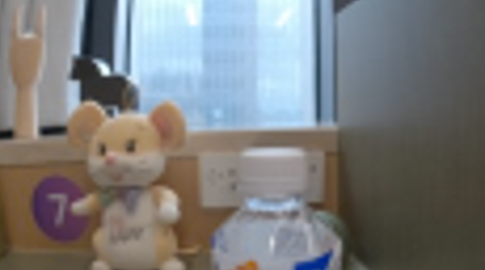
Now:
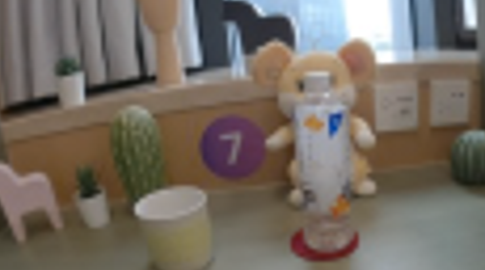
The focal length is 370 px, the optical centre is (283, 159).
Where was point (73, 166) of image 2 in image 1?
out of view
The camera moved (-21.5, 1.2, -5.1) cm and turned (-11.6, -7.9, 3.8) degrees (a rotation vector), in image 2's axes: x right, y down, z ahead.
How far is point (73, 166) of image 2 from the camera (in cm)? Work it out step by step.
Match in image 1: out of view, so can't triangulate
Depth by eye ≈ 64.9 cm
